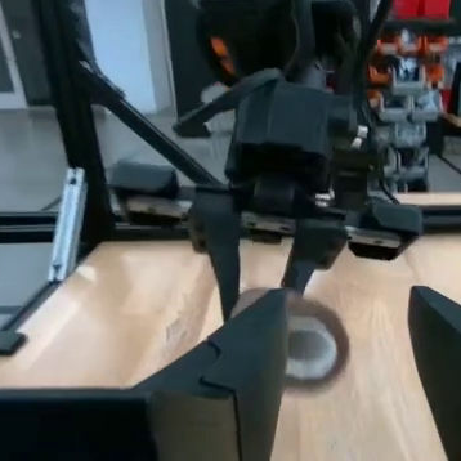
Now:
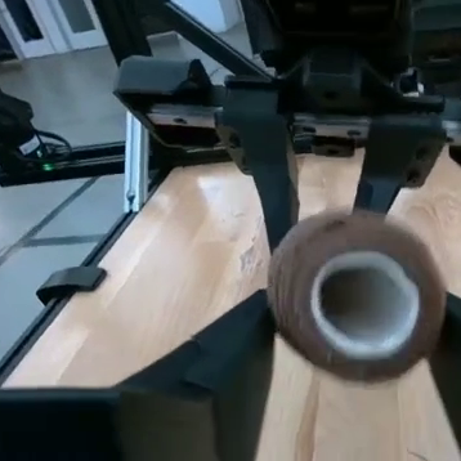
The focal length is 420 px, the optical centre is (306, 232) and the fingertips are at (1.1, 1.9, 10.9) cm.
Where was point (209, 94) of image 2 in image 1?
[176, 192]
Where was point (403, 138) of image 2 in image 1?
[319, 235]
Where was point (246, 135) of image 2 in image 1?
[209, 225]
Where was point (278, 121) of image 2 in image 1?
[233, 217]
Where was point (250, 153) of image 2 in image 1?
[211, 238]
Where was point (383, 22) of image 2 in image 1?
[309, 162]
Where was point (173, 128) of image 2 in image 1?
[144, 214]
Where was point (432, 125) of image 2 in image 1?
[338, 227]
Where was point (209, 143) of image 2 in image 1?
[168, 226]
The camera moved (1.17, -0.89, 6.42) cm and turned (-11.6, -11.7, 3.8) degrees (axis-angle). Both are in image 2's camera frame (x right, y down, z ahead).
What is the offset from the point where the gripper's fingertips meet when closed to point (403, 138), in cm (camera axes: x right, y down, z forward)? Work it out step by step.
Match in image 1: (319, 235)
Lens distortion: small
Corrected for the turn = (319, 235) rotated by (11.6, 11.7, -3.8) degrees = (405, 144)
Shift in y = 144 - 138 = 6 px, too small to triangulate
Depth ≈ 16.5 cm
Right of the camera = (x - centre x) * depth / focal length = (403 - 306) * 16.5 / 420 = 3.8 cm
Down from the camera = (y - centre y) * depth / focal length = (138 - 232) * 16.5 / 420 = -3.7 cm
From the fingertips = (right, down, depth) - fingertips = (3.8, -3.7, 16.5) - (1.1, 1.9, 10.9) = (2.7, -5.6, 5.6) cm
If I closed now, would that point be between the fingertips? no
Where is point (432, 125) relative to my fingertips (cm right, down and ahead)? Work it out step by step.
Match in image 1: (338, 227)
Lens distortion: small
Corrected for the turn = (338, 227) rotated by (11.6, 11.7, -3.8) degrees = (426, 133)
Shift in y = 133 - 125 = 8 px, too small to triangulate
Depth ≈ 16.5 cm
Right of the camera = (x - centre x) * depth / focal length = (432 - 306) * 16.5 / 420 = 5.0 cm
Down from the camera = (y - centre y) * depth / focal length = (125 - 232) * 16.5 / 420 = -4.2 cm
From the fingertips = (right, down, depth) - fingertips = (5.0, -4.2, 16.5) - (1.1, 1.9, 10.9) = (3.9, -6.1, 5.6) cm
If I closed now, would that point be between the fingertips? no
